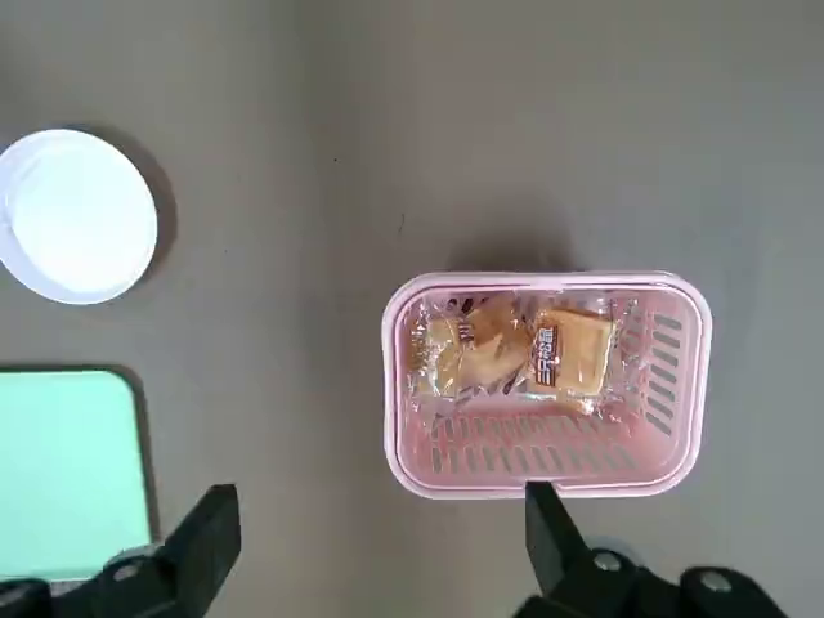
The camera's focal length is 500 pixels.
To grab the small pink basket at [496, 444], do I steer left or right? Right, judging by the image.
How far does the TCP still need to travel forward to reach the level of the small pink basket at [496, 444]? 34.4 cm more.
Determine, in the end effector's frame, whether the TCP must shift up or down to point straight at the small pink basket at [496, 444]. Move the gripper down.
